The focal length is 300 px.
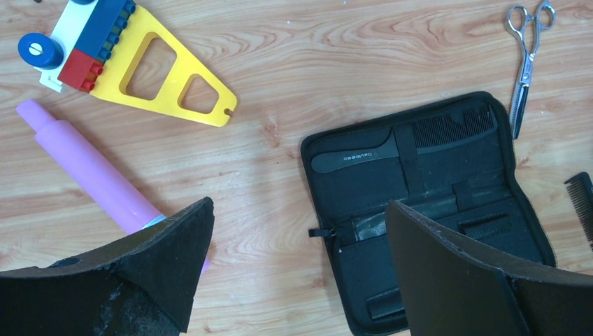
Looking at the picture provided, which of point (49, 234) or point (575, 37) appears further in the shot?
point (575, 37)

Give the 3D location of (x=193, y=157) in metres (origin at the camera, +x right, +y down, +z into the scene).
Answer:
(-0.113, -0.014, 0.315)

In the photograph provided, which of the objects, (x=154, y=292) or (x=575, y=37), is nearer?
(x=154, y=292)

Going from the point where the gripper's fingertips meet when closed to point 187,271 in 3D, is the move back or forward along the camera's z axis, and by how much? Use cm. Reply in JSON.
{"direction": "back", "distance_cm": 3.5}

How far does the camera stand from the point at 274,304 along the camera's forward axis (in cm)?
32.7

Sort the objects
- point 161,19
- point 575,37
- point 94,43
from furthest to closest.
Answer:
1. point 575,37
2. point 161,19
3. point 94,43

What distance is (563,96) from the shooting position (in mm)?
337

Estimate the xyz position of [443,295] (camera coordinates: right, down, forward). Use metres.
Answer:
(0.043, 0.038, 0.090)

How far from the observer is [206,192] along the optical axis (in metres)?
0.318

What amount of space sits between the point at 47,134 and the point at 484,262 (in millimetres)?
353

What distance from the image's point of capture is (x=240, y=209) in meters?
0.320

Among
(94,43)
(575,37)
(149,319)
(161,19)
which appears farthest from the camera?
(575,37)

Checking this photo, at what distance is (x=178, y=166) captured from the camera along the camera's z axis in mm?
315

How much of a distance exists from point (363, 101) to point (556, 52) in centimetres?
22.6

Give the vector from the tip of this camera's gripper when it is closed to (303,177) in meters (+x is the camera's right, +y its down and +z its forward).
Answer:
(0.003, -0.010, 0.174)

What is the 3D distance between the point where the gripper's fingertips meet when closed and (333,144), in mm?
176

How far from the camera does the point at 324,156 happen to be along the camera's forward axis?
31.4 cm

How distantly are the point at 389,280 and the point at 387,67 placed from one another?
225mm

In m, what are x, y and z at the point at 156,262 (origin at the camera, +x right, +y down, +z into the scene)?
(-0.043, 0.027, 0.089)

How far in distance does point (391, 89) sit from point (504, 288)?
289 millimetres

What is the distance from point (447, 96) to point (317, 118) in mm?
145

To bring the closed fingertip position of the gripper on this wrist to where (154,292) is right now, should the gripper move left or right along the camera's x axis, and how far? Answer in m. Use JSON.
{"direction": "left", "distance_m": 0.042}

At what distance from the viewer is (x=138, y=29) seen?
0.283m

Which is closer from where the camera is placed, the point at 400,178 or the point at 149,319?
the point at 149,319

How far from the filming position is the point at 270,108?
12.52 inches

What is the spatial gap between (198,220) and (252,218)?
0.652ft

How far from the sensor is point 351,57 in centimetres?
32.1
